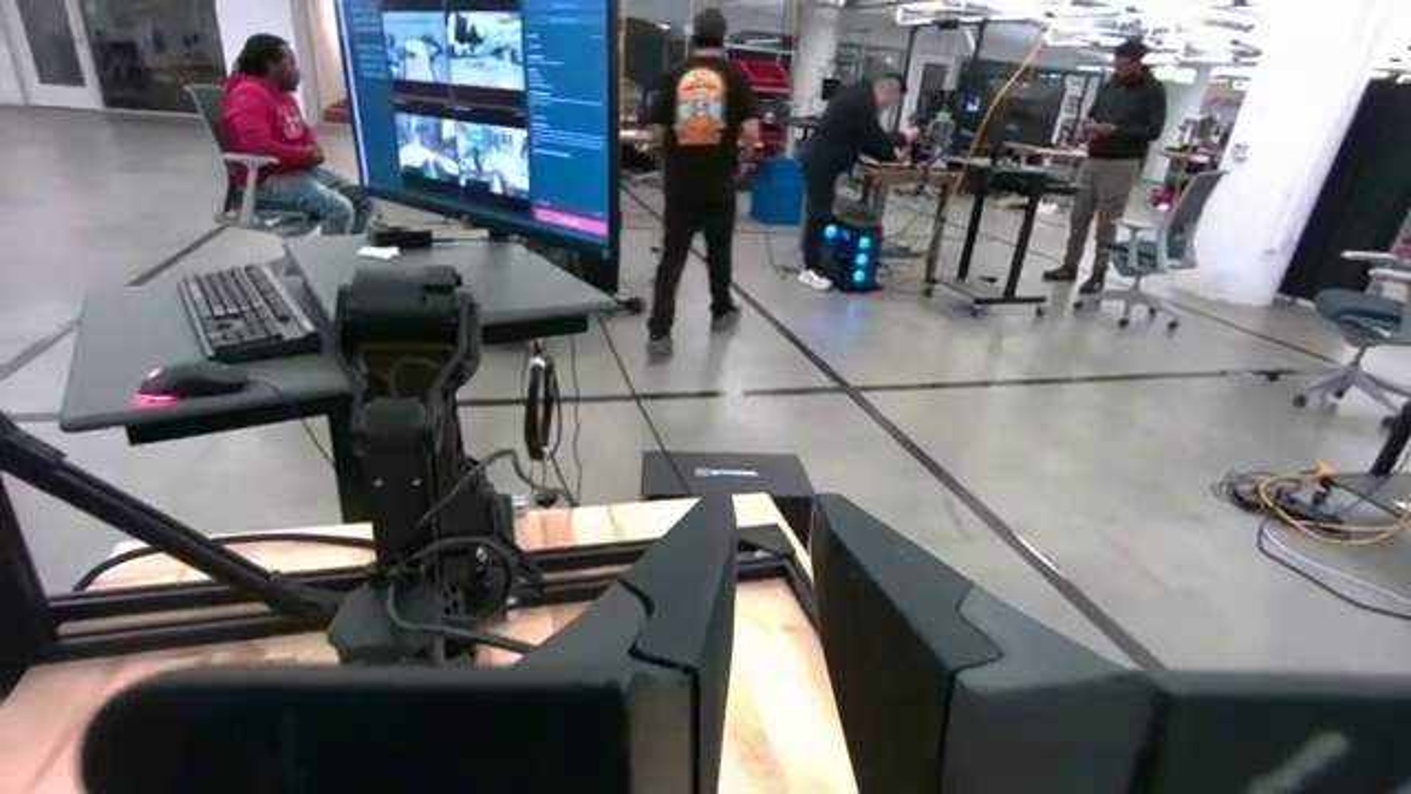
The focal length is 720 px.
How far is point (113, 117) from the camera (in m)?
5.558
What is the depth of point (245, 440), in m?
2.571
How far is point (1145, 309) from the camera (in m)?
5.497
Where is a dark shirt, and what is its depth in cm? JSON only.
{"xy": [1129, 106], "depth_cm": 472.4}
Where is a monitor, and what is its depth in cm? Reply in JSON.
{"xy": [481, 78], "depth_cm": 109.1}
